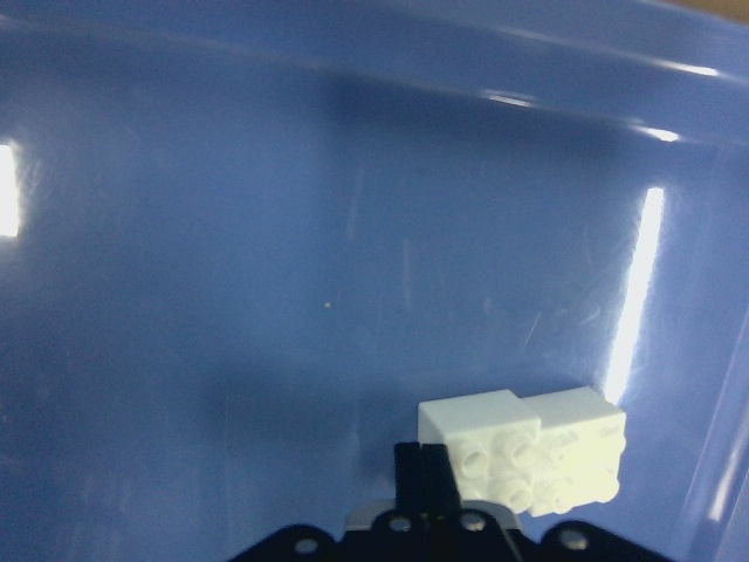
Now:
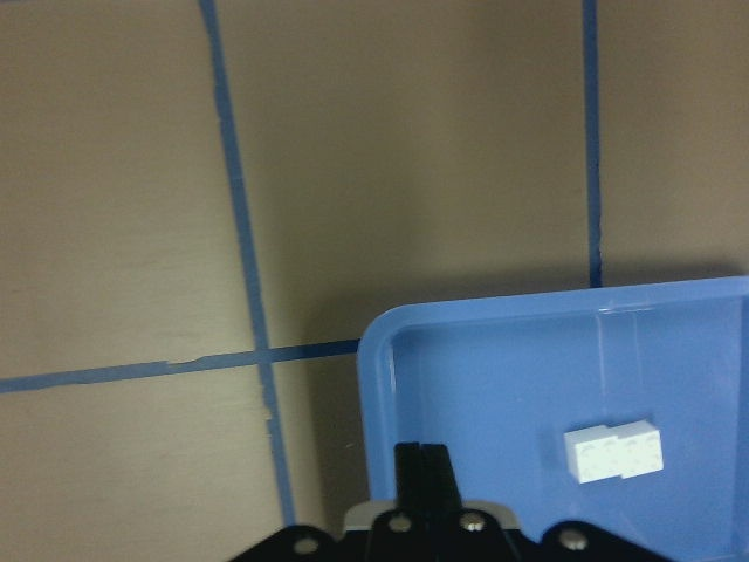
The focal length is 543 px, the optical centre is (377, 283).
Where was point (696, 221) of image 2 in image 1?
out of view
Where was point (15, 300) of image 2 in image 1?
out of view
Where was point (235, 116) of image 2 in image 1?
out of view
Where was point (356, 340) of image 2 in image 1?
out of view
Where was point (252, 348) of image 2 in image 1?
out of view
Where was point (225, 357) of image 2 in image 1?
out of view
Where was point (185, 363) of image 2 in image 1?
out of view
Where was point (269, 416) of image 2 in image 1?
out of view
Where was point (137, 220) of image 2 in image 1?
out of view
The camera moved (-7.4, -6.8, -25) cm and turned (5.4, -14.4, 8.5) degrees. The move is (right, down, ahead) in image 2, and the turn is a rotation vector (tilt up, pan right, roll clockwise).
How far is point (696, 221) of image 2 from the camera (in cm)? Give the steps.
Same point in image 1: out of view, so can't triangulate
Estimated depth ~ 38.9 cm
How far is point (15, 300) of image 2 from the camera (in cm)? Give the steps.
Same point in image 1: out of view, so can't triangulate
Estimated depth ~ 35.1 cm
